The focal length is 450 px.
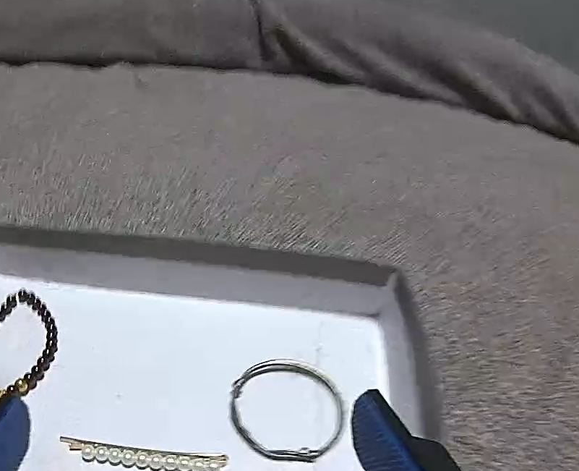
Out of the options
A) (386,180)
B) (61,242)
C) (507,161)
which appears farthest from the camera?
(507,161)

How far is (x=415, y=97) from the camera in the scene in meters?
0.575

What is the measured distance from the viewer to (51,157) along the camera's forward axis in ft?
1.118

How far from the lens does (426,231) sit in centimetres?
31.4

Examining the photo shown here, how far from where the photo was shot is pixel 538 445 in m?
0.179

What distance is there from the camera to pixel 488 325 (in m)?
0.245

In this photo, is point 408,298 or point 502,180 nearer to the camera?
point 408,298

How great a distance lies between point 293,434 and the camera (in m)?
0.171

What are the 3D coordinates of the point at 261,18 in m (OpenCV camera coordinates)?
(-0.024, -0.293, 0.553)

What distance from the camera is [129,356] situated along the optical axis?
0.191 m

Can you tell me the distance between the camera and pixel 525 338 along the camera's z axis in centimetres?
23.9

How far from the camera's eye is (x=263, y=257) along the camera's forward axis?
0.214 meters

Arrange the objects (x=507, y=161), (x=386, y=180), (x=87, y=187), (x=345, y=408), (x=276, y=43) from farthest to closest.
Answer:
(x=276, y=43) → (x=507, y=161) → (x=386, y=180) → (x=87, y=187) → (x=345, y=408)

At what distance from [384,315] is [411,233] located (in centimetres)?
10.4

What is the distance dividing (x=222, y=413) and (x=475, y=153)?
40.0 cm

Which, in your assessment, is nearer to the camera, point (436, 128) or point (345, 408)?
point (345, 408)

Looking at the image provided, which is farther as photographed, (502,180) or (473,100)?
(473,100)

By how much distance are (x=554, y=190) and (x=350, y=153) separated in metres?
0.238

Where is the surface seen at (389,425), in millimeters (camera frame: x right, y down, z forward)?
(26, 44, 99)

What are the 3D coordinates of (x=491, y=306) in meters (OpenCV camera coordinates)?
(0.130, 0.040, 0.259)

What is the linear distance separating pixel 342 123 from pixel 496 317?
0.891 ft

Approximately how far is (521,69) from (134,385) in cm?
66.0

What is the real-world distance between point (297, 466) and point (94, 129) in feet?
1.176
